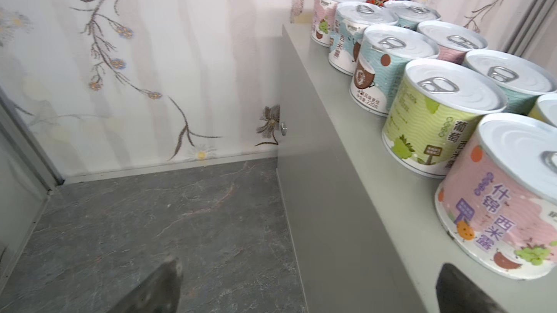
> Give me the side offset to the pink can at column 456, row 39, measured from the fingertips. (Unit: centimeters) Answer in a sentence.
Relative to the jaws, the side-to-side position of the pink can at column 456, row 39 is 16.5 centimetres right.
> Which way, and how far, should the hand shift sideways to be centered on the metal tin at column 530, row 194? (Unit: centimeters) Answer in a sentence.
Measured left/right from the fingertips, the metal tin at column 530, row 194 sits 11.1 centimetres right.
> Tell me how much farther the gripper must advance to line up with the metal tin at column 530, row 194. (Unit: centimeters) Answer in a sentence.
Depth-wise, along the approach, the metal tin at column 530, row 194 lies in front of the fingers by 3.6 centimetres.
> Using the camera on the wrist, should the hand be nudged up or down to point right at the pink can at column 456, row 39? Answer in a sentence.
In the camera picture, the jaws need to travel toward the pink can at column 456, row 39 by going up.
